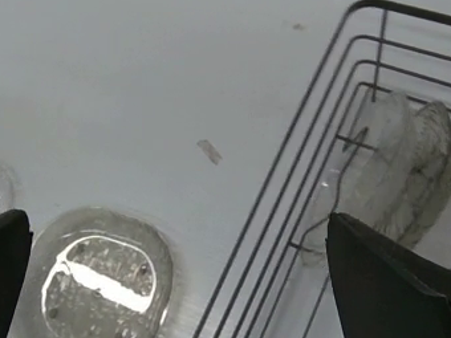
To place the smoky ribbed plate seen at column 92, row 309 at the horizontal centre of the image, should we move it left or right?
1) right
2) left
1
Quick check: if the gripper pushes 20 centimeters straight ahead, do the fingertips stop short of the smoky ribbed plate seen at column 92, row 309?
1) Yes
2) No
2
